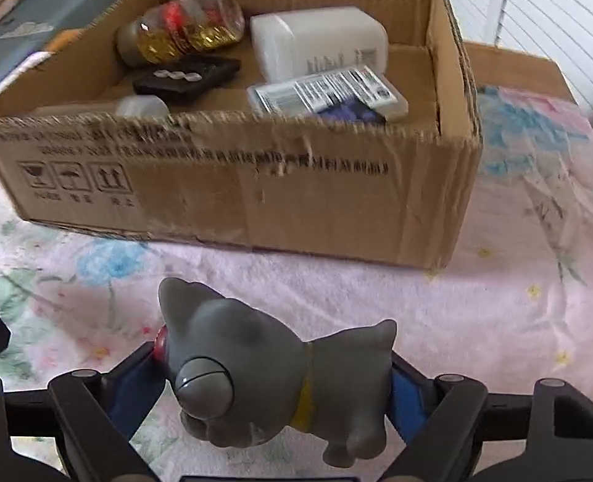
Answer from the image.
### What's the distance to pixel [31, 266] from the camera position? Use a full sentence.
Pixel [31, 266] sits 9.0 in from the camera.

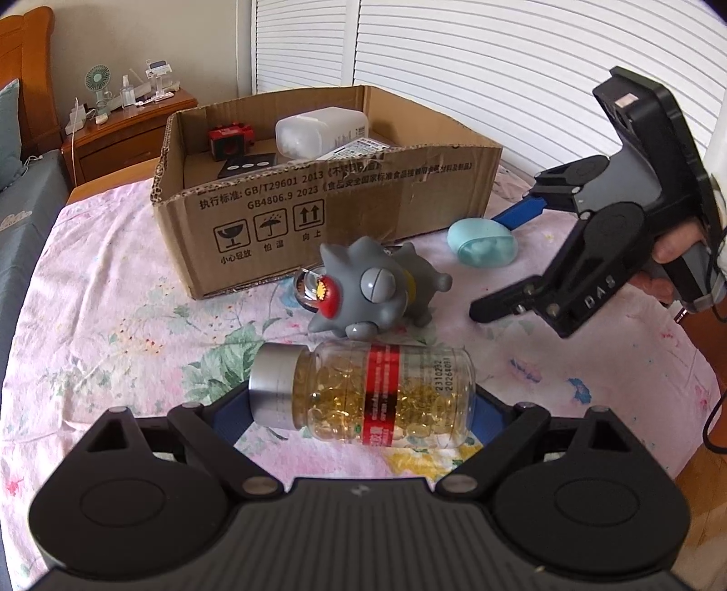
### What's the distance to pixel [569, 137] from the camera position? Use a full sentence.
Pixel [569, 137] sits 15.3 in from the camera.

